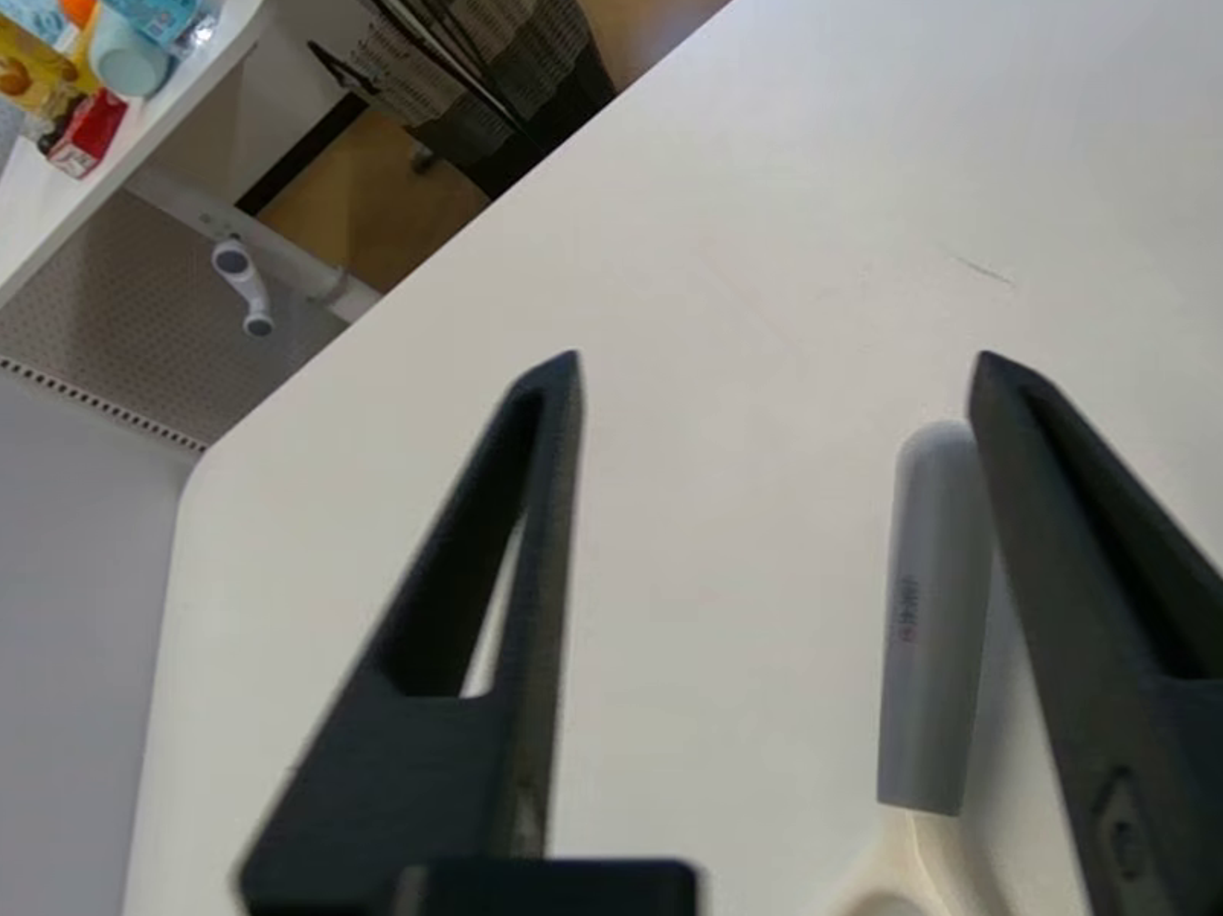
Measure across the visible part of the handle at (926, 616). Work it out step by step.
Physical span ≈ 2.2 cm
Edge pixels: (888, 614), (987, 621)
Span in pixels = √((987 - 888)² + (621 - 614)²) = 99 px
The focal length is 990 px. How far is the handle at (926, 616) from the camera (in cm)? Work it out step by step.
Depth = focal length × physical span / span in pixels = 990 × 2.2 / 99 = 22.0 cm
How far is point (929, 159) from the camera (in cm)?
32.7
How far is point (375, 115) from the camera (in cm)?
300.7
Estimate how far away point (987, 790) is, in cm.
22.8
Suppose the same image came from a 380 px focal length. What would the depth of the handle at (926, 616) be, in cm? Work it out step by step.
Depth = focal length × physical span / span in pixels = 380 × 2.2 / 99 = 8.4 cm
